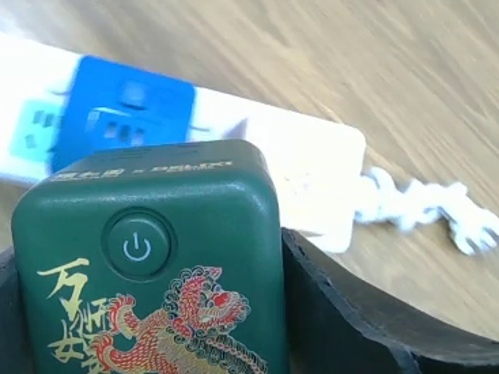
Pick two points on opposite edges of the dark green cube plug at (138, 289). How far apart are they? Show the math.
True size ≈ 5.4 cm
Edge pixels: (25, 300), (281, 277)
Apparent size = √((281 - 25)² + (300 - 277)²) = 257 px
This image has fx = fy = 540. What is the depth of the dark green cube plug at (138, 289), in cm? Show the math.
Distance from the camera = focal length · true size / apparent size = 540 · 5.4 / 257 = 11.3 cm
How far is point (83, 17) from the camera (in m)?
0.340
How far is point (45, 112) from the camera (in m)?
0.296
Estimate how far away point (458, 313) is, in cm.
35.9
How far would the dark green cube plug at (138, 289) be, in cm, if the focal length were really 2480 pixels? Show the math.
Distance from the camera = focal length · true size / apparent size = 2480 · 5.4 / 257 = 52.1 cm
